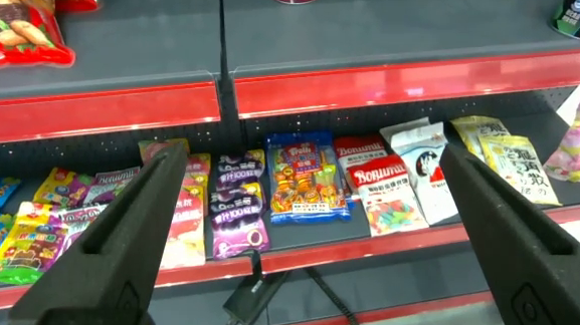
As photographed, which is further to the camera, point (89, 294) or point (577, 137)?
point (577, 137)

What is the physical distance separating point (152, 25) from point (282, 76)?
0.623 feet

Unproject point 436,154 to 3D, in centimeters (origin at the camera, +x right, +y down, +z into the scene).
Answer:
(33.1, -1.6, 73.6)

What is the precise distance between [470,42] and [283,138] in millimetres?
476

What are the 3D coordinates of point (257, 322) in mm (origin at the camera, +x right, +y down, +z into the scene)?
(-91, 457, 919)

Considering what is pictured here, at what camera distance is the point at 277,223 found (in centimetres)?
66.4

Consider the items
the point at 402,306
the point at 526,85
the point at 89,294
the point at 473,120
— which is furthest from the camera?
the point at 402,306

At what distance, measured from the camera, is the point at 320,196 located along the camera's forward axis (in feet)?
2.237

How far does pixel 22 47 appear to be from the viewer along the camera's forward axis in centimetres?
33.5

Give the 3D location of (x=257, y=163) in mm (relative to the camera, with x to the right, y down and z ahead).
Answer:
(-73, 3, 754)

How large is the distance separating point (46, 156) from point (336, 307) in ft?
2.770

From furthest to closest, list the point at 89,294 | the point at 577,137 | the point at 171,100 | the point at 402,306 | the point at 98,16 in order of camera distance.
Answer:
the point at 402,306
the point at 577,137
the point at 98,16
the point at 171,100
the point at 89,294

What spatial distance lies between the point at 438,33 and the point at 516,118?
657 millimetres

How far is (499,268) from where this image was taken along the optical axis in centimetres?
9.3

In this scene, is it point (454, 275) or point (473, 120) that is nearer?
point (473, 120)

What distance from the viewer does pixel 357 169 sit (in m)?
0.724

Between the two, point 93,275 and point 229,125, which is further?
point 229,125

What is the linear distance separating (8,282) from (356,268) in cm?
84.7

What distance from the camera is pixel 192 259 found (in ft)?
2.047

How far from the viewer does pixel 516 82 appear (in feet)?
1.201

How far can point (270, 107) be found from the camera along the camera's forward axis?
33.8 cm

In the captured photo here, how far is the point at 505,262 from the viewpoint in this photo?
8.9 cm

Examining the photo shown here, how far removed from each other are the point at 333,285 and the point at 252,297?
0.797 feet
